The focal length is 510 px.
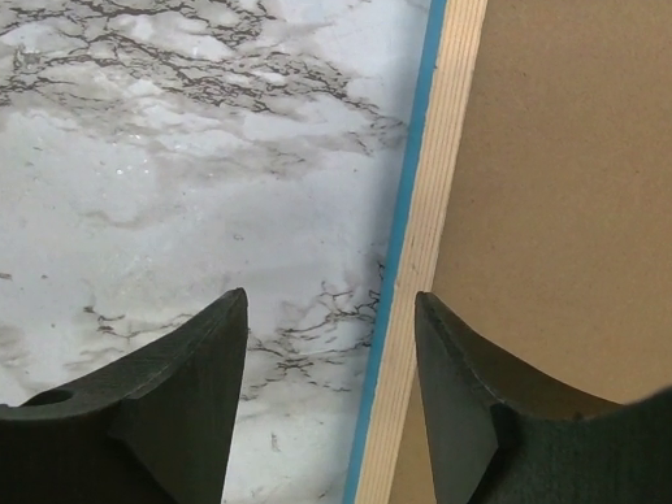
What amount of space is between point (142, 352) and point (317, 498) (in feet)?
0.570

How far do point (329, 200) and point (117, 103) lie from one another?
85 mm

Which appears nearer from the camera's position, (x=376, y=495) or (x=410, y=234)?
(x=410, y=234)

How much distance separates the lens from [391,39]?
18.8 centimetres

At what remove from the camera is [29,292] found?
0.201m

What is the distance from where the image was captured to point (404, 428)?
0.226 m

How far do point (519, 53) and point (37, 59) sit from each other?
0.173 metres

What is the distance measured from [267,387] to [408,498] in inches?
3.36

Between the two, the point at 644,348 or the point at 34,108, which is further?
the point at 644,348

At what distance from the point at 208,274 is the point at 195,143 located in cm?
5.2

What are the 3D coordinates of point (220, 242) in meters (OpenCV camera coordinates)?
(-0.045, -0.004, 0.203)

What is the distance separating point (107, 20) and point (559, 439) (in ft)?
0.630

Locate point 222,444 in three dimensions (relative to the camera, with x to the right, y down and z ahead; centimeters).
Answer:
(-2.7, 4.5, 12.2)

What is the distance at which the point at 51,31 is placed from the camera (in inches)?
6.95

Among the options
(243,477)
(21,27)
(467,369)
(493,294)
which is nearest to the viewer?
(467,369)

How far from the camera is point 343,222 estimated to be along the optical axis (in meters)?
0.206

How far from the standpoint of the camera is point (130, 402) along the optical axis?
0.239ft

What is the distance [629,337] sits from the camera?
0.730ft

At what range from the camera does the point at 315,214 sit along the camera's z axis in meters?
0.204

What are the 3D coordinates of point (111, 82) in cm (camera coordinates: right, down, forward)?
(-8.1, -6.1, 18.3)

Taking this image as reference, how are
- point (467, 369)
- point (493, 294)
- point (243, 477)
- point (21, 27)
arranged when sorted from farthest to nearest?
1. point (243, 477)
2. point (493, 294)
3. point (21, 27)
4. point (467, 369)

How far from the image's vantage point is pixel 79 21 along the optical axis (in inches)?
6.95

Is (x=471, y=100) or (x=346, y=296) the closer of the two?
(x=471, y=100)
